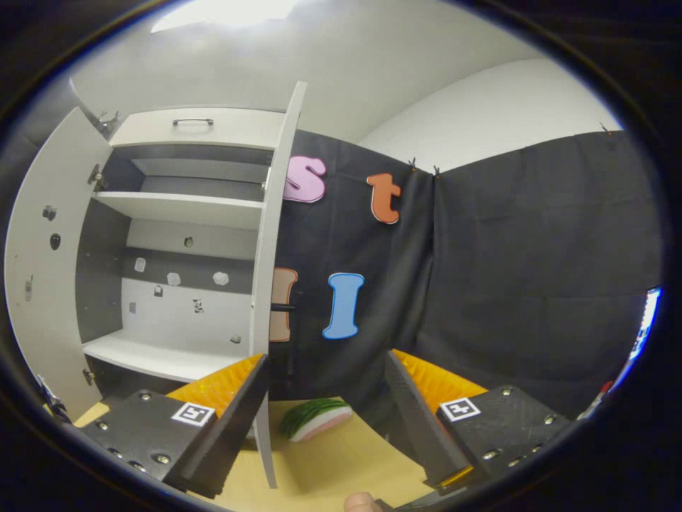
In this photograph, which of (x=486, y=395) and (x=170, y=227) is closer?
(x=486, y=395)

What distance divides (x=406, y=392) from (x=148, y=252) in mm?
788

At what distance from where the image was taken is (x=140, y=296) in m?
0.512

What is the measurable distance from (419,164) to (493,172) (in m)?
0.467

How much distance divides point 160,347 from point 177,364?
187 mm

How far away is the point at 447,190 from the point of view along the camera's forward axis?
105.6 centimetres

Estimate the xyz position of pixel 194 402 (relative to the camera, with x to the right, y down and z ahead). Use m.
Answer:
(-0.065, 0.077, 0.068)

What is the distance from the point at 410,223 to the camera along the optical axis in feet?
3.353

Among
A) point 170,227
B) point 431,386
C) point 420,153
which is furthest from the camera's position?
point 420,153

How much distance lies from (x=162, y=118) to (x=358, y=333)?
1051mm

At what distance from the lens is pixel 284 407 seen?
66.3 centimetres

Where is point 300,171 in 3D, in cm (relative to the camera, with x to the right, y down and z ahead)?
(-15.4, -38.3, 84.2)

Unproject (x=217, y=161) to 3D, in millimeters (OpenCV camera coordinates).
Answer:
(-324, -288, 498)

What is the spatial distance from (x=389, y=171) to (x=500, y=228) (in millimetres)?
597

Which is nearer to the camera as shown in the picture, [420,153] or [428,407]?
[428,407]

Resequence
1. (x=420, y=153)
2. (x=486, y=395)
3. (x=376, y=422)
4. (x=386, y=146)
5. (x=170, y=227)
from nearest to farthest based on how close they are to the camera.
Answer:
(x=486, y=395) → (x=170, y=227) → (x=376, y=422) → (x=420, y=153) → (x=386, y=146)

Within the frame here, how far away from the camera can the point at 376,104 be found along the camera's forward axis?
5.624ft

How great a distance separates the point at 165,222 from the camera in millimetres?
572

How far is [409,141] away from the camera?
154.3 cm

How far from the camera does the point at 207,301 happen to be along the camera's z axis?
626 mm

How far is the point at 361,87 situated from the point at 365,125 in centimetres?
61.0

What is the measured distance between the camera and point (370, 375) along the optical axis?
856 millimetres

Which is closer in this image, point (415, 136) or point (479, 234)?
point (479, 234)
